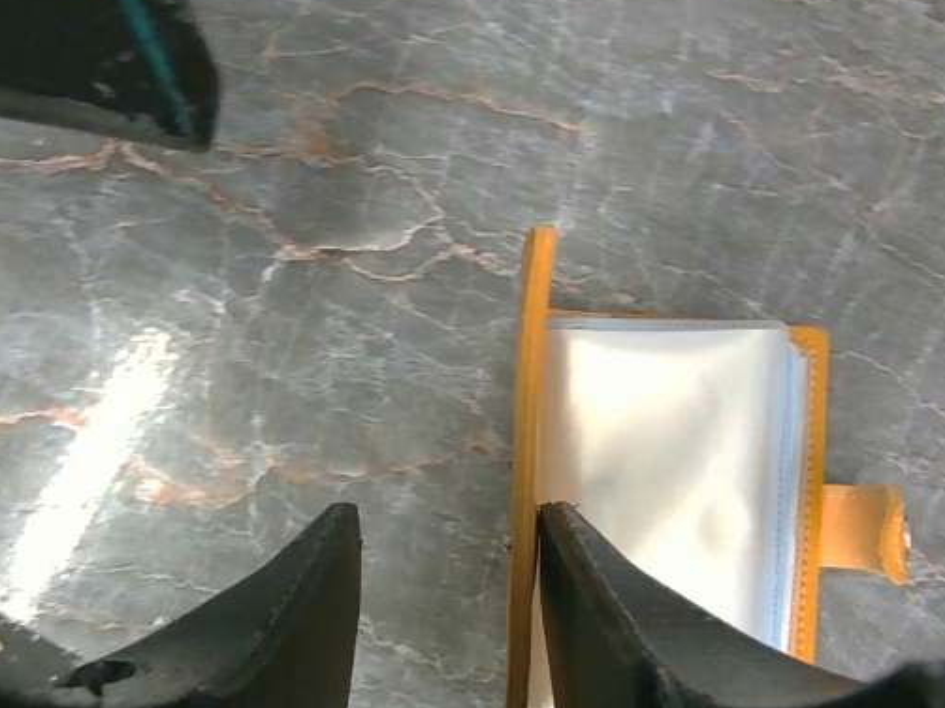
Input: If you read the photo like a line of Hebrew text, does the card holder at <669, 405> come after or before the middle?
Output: Before
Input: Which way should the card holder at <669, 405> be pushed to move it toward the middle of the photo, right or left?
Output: Left
